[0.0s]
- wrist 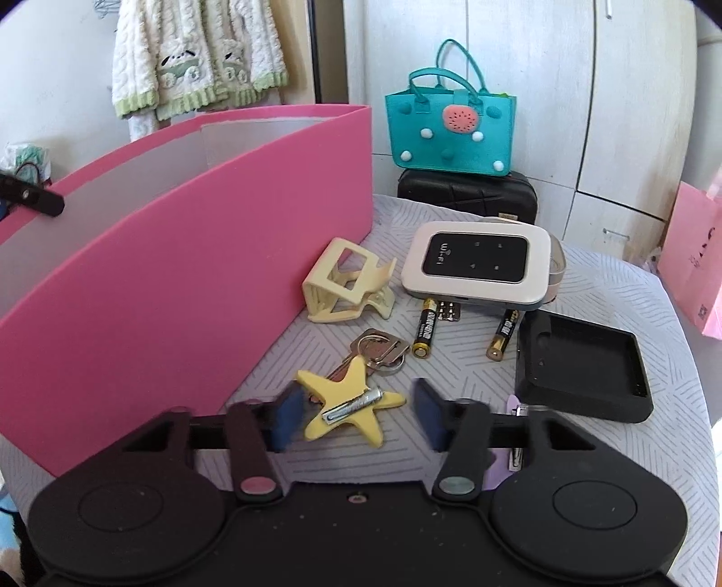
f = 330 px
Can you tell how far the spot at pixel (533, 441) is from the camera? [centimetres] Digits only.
6.8

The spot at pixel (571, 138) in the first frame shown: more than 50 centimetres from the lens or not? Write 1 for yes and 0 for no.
1

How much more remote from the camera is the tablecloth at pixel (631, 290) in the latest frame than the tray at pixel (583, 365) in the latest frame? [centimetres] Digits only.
6.2

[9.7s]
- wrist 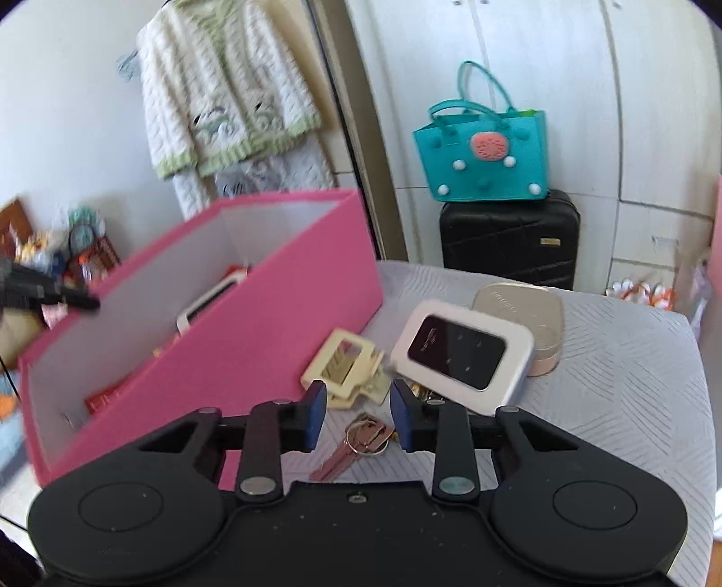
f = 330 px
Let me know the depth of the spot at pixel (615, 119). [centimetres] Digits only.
54.6

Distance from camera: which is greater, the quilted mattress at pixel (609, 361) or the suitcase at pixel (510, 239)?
suitcase

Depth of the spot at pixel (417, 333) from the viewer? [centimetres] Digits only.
23.5

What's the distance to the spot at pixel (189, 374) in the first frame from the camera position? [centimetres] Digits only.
13.1

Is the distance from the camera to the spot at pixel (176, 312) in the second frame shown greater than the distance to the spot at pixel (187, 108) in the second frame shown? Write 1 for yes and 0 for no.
0

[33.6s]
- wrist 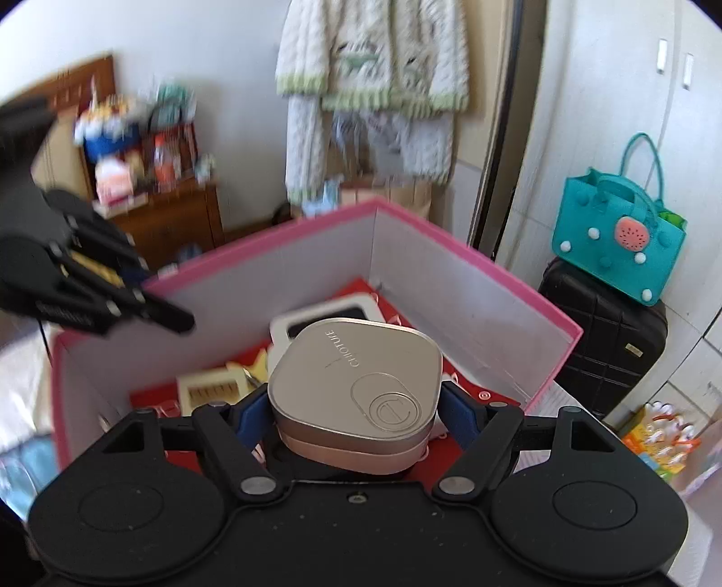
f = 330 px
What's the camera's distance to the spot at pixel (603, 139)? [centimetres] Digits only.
57.5

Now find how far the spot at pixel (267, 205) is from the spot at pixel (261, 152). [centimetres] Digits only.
27.4

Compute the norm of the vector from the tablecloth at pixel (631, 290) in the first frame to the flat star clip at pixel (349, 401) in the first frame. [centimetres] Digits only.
26.1

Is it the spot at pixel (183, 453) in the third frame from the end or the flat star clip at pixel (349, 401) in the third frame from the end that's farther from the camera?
flat star clip at pixel (349, 401) in the third frame from the end

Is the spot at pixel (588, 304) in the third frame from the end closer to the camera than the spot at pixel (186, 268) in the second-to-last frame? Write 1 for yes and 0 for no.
1

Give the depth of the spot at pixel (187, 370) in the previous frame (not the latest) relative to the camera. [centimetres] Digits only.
15.2

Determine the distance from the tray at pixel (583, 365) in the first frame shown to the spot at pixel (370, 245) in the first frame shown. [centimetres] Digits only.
18.3

